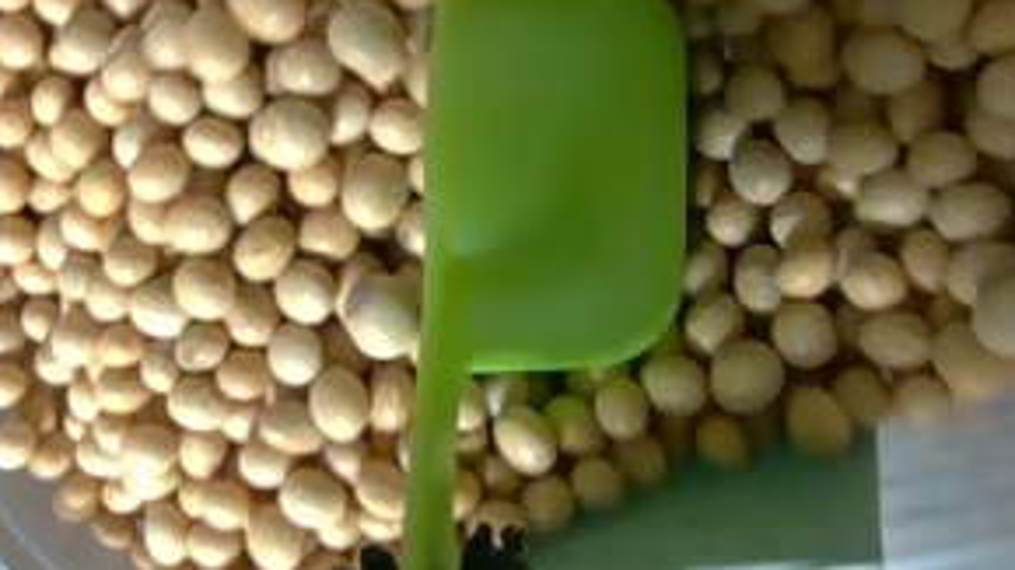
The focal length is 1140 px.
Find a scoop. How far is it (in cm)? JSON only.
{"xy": [561, 75], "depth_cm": 10.7}
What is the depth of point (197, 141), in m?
0.13
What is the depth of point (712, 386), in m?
0.12
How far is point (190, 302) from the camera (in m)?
0.13
